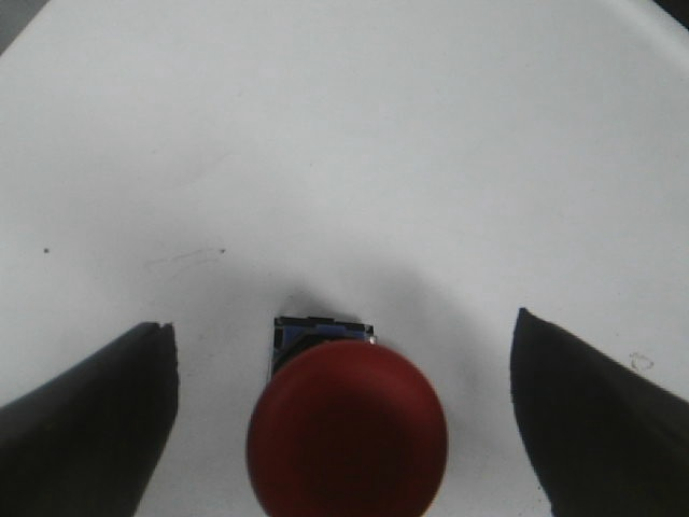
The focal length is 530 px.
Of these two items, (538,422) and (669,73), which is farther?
(669,73)

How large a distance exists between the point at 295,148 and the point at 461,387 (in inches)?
3.90

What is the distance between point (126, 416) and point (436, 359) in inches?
4.51

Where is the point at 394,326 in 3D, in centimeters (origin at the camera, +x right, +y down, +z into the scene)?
(1.7, 3.1, 17.9)

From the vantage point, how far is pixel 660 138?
0.661ft

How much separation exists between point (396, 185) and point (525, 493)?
11.4 cm

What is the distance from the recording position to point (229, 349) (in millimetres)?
170

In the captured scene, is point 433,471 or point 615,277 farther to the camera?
point 615,277

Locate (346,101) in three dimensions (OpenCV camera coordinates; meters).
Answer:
(0.000, -0.046, 0.184)

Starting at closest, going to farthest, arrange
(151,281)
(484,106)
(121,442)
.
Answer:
1. (121,442)
2. (151,281)
3. (484,106)

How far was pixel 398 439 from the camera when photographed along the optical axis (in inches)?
3.93

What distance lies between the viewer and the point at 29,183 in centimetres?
16.5

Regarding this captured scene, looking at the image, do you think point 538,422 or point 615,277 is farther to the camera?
point 615,277

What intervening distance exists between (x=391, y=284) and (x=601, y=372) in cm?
9.9

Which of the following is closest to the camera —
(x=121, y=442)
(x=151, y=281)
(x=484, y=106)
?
(x=121, y=442)

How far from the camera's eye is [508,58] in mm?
195

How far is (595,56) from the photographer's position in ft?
0.657

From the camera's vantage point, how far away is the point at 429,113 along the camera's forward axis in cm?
18.8

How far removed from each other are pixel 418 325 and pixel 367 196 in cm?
4.7

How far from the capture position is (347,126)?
18.3cm

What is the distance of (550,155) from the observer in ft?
0.636

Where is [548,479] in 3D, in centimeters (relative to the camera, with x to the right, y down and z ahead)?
(3.6, 4.3, 9.4)

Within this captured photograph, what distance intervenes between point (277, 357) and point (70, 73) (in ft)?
0.366
